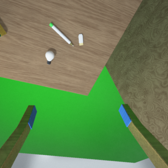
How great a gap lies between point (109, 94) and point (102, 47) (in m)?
1.399

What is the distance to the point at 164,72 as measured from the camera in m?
0.488

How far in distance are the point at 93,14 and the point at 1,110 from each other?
2337mm

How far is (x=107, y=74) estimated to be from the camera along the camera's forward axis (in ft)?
4.732

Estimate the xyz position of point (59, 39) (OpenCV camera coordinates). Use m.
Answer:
(-0.095, -0.169, 0.362)

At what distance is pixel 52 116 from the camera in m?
2.008

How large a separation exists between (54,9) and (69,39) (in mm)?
100

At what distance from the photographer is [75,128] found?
7.936ft

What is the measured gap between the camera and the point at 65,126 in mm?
2323

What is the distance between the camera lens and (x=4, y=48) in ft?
1.176

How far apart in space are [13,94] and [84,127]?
1.719 m

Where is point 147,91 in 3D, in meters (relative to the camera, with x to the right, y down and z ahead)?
(0.323, 0.039, 0.542)

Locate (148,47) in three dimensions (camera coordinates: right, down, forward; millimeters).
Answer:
(364, -210, 600)

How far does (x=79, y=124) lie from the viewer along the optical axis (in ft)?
7.577

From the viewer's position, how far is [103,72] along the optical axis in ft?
4.630

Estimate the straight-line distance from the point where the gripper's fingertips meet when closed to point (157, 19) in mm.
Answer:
747

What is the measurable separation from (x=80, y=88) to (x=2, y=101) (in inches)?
72.56

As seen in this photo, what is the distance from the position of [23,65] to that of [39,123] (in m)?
2.187

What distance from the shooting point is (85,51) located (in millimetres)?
405
